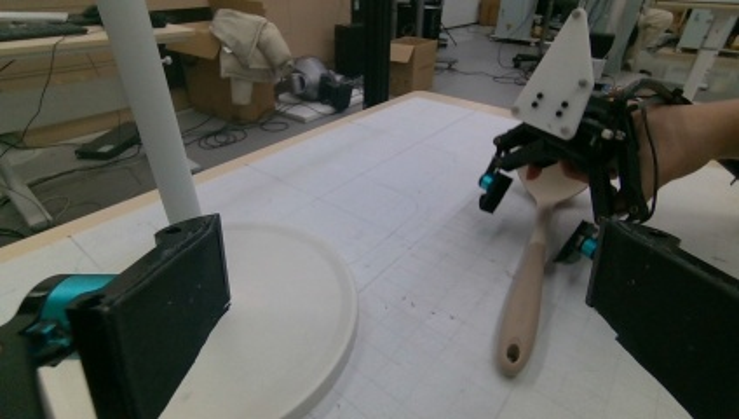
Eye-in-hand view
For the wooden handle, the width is 2.4cm.
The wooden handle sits 25.6cm from the camera.
